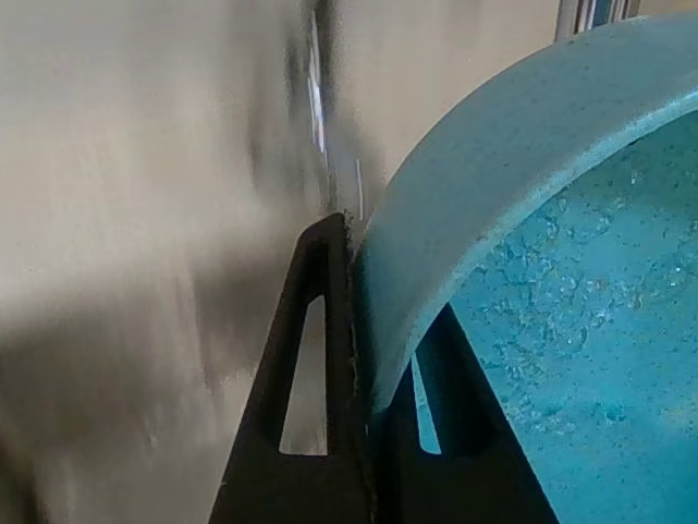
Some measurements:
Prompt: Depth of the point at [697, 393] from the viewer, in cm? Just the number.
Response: 17.2

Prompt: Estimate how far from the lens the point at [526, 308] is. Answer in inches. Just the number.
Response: 6.4

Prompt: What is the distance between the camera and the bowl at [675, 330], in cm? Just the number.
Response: 16.8

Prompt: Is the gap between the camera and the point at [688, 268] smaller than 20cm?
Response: Yes.

